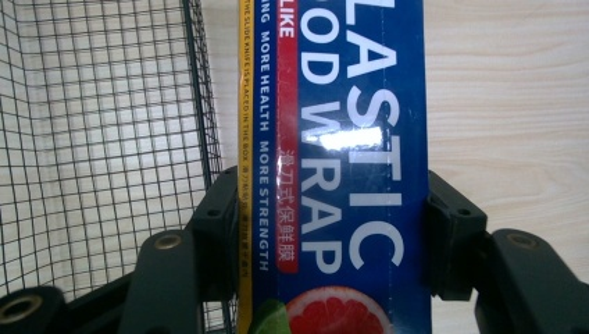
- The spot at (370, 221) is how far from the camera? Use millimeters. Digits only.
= 75
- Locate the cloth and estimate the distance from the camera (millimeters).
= can't see any cloth
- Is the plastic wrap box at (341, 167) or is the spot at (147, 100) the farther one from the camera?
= spot at (147, 100)
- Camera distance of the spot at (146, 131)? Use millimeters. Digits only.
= 255
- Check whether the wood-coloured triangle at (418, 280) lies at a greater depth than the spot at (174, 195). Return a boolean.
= no wood-coloured triangle in view
